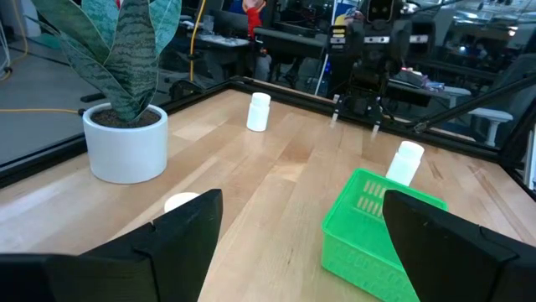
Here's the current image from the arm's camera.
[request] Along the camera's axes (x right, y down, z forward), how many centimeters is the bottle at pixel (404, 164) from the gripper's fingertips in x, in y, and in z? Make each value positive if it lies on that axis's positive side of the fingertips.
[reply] (20.8, -0.3, 32.8)
